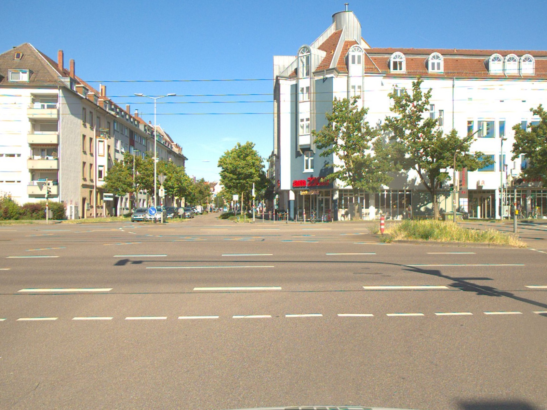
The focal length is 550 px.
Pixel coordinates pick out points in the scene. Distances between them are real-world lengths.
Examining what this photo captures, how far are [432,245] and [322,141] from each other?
1075 inches

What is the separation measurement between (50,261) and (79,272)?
2.89m

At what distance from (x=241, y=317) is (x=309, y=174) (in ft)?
156

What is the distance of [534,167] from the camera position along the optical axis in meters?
45.0

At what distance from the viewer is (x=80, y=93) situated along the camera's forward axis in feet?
230

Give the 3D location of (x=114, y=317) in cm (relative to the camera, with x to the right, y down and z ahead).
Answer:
(-213, 143, 750)

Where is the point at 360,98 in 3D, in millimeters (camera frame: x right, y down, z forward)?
(7102, -8273, 44611)

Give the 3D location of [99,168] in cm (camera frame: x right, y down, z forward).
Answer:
(-2323, -459, 7503)

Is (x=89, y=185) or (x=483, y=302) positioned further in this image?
(x=89, y=185)

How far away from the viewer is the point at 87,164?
231 ft

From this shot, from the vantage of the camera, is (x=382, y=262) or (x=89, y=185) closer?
(x=382, y=262)

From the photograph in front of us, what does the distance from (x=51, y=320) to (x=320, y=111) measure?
48.0m

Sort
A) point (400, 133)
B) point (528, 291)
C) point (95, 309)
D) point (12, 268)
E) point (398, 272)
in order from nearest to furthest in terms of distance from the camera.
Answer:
point (95, 309)
point (528, 291)
point (398, 272)
point (12, 268)
point (400, 133)

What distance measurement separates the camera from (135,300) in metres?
8.64

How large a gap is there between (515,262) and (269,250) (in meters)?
7.23

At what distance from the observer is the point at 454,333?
20.9ft

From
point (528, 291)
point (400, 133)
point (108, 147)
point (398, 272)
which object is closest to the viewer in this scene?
point (528, 291)

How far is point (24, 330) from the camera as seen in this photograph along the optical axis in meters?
6.73

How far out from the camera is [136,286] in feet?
33.0

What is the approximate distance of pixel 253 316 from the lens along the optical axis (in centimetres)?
744

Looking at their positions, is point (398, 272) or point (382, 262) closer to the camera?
point (398, 272)

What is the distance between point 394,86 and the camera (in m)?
55.1

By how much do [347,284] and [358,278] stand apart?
829mm
